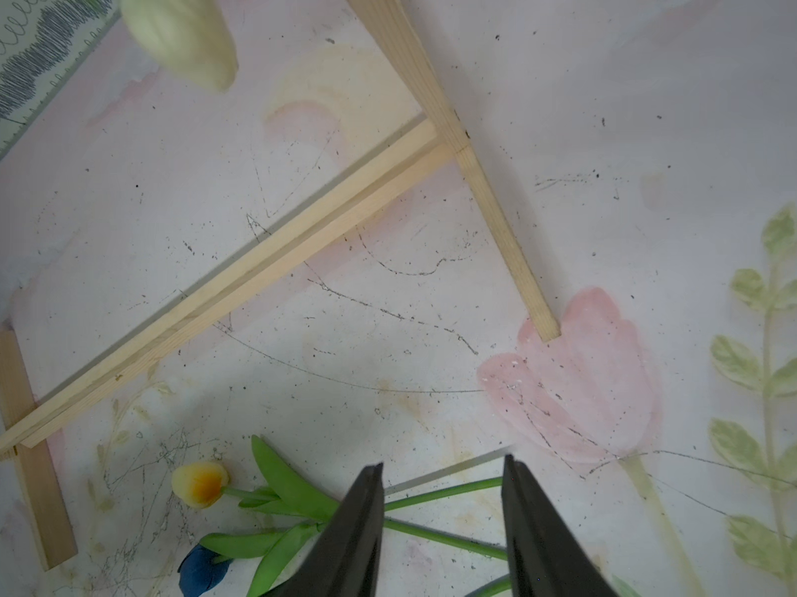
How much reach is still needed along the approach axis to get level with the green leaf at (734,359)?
3.6 in

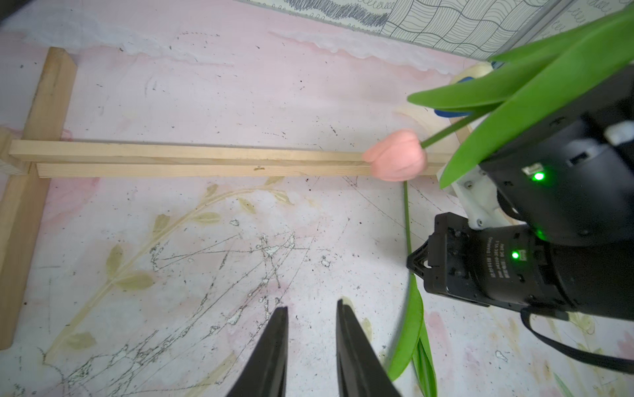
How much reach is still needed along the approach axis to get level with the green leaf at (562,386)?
3.5 in

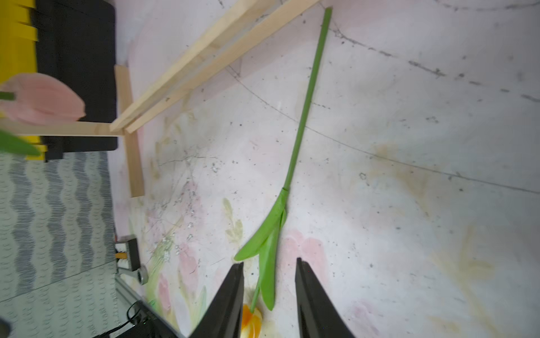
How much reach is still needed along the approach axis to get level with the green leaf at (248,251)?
3.5 in

